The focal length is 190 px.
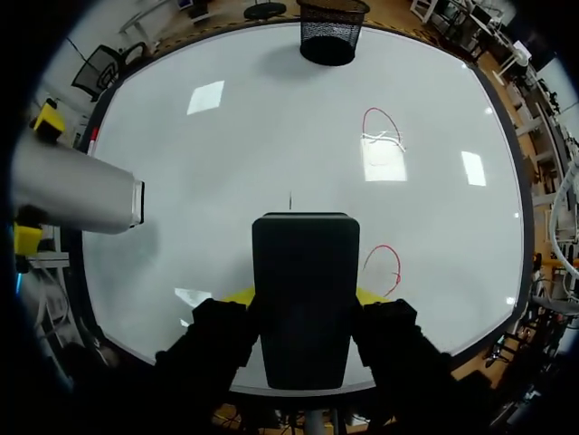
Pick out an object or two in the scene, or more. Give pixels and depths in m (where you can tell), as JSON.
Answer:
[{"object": "eraser", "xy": [303, 282], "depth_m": 0.082}, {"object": "black mesh basket", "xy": [330, 31]}]

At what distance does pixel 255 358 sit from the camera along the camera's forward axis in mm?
169

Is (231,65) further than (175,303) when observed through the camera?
Yes

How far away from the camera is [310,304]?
3.26 inches

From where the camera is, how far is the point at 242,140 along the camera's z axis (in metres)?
0.190

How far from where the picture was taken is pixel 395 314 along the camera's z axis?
7.0cm

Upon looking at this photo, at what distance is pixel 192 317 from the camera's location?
0.569ft

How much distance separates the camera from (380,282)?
176 mm

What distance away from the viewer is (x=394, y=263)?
0.177m

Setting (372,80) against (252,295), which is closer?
(252,295)

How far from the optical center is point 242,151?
18.9 cm

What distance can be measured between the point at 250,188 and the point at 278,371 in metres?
0.160

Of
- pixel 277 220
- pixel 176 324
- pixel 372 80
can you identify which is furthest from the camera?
pixel 372 80

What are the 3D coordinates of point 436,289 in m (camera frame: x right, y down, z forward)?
(0.162, 0.085, 0.173)

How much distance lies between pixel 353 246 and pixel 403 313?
4.0 centimetres

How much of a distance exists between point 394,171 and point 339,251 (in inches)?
5.88

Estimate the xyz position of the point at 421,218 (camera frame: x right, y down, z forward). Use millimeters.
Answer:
(133, 1, 181)

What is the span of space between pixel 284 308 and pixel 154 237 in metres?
0.199
